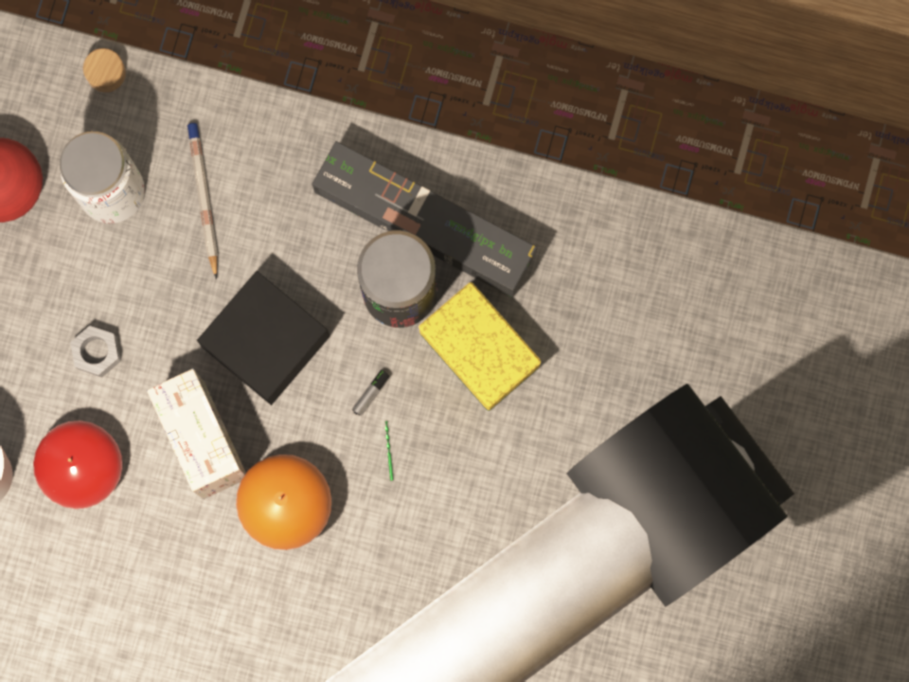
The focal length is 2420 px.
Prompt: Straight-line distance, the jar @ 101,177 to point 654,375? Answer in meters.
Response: 0.51 m.

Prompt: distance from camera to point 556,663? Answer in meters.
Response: 2.11 m.

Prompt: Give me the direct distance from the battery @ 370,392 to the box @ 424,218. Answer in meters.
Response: 0.16 m.

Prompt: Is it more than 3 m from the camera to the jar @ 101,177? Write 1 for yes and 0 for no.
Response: 0

